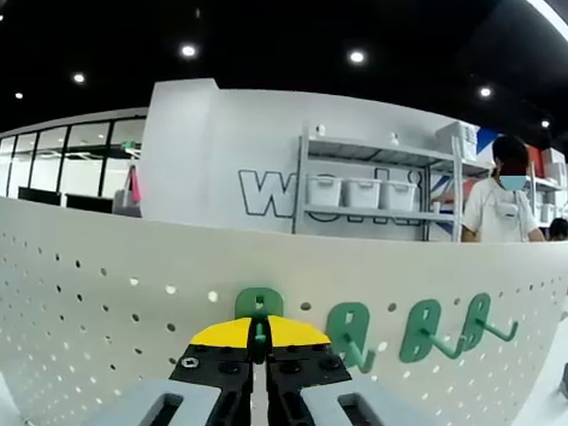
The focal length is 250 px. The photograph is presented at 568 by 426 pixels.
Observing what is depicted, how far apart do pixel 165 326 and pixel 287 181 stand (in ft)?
7.999

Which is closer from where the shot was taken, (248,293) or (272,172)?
(248,293)

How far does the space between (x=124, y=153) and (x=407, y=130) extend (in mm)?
3689

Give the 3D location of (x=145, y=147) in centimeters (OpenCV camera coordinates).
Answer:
(-141.9, -66.8, 227.1)

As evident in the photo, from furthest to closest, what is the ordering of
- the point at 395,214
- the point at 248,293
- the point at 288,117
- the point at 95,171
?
the point at 95,171 > the point at 288,117 > the point at 395,214 > the point at 248,293

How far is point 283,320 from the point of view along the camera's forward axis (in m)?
0.109

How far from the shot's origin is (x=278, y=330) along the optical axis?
9.7 centimetres

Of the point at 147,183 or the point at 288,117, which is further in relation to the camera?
the point at 288,117

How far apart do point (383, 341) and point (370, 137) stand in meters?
2.744

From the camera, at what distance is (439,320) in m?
0.132

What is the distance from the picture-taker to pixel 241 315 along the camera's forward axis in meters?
0.123

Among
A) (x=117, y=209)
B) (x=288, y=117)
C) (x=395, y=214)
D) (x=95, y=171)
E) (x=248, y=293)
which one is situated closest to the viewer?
(x=248, y=293)

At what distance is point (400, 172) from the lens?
259.5 cm

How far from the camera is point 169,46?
2.159 meters

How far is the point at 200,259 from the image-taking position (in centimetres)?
13.2

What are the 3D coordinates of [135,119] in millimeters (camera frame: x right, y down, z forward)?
(-2099, -1324, 3001)

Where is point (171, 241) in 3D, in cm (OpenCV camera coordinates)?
(-6.2, 1.6, 13.2)

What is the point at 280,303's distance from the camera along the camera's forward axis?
12.6 cm

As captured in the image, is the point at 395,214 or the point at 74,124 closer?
the point at 395,214

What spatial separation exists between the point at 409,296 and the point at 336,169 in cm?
252.3

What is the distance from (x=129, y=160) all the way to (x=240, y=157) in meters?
1.742

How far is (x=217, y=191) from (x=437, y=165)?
2.367 metres

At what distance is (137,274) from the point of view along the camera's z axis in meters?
0.131
